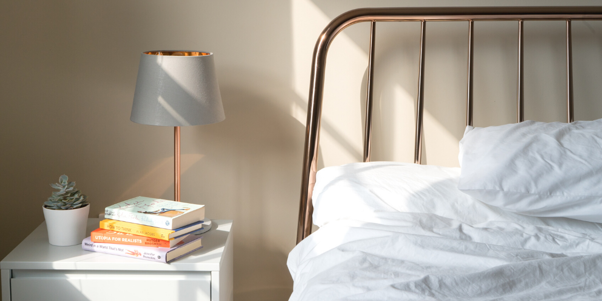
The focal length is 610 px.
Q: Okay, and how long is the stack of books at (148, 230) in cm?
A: 24
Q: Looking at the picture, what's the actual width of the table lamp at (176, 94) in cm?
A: 18
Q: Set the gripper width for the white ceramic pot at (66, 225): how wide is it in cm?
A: 8
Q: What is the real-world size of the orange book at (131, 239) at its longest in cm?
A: 19
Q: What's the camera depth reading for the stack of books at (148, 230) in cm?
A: 123
